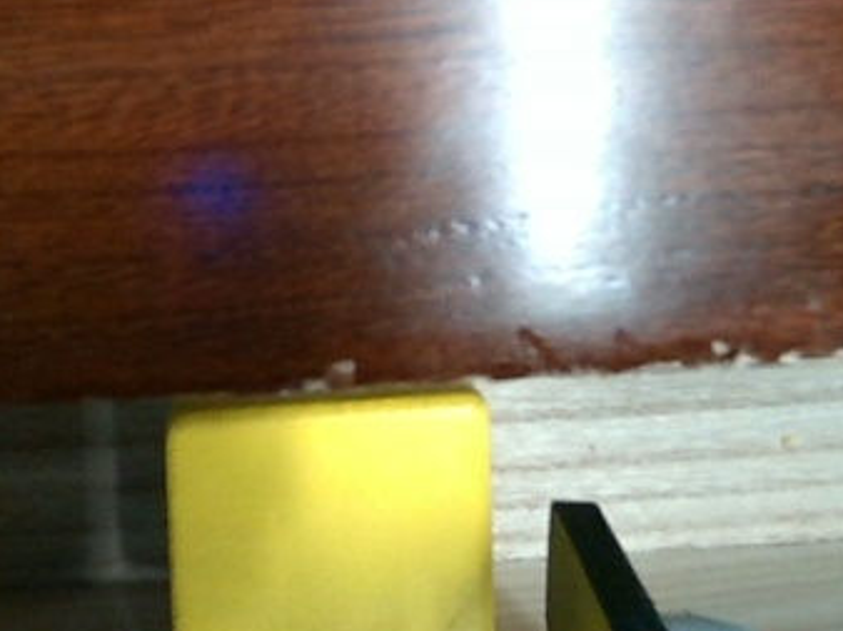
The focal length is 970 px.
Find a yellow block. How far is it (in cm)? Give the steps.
Pixel: (332, 549)
Opposite edges: (170, 565), (492, 545)
Size in pixels = √((492 − 170)² + (565 − 545)²) = 323 px
Real size ≈ 5.1 cm
Depth = focal length × real size ÷ size in pixels = 970 × 5.1 ÷ 323 = 15.3 cm
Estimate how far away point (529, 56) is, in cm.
10.6
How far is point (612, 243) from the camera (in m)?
0.11
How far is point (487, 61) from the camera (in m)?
0.10
